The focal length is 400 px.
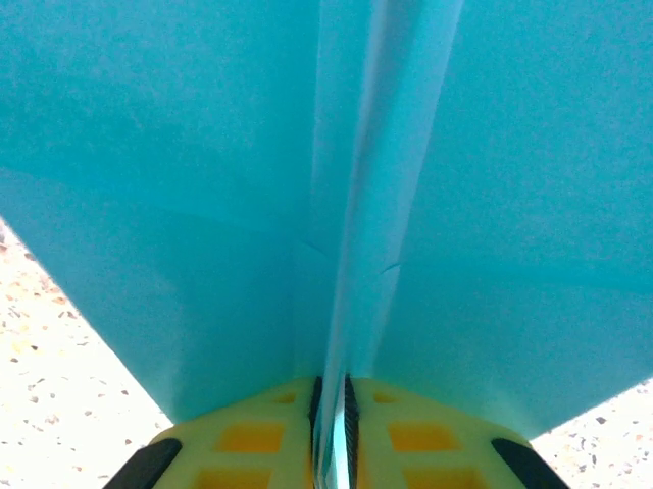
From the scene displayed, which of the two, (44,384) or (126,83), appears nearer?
(126,83)

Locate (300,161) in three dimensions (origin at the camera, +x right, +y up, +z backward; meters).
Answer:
(-0.005, 0.016, -0.074)

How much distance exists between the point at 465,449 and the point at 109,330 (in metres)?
0.071

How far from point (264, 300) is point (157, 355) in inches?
1.00

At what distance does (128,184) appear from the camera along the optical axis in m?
0.076

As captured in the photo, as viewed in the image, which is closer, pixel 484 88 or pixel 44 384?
pixel 484 88

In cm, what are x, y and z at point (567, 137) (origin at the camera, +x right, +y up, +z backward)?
(4.5, 2.1, -7.4)

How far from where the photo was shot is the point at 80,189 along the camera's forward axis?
0.075 meters

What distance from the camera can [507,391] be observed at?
8.6cm

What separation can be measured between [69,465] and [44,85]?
0.306 feet

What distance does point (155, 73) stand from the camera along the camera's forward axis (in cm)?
6.9

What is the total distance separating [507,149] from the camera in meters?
0.074

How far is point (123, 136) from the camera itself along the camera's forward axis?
73 mm

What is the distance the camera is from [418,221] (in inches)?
3.12

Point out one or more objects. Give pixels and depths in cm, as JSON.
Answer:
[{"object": "paper plane", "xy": [185, 152], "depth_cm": 7.4}]

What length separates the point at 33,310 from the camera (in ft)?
0.287
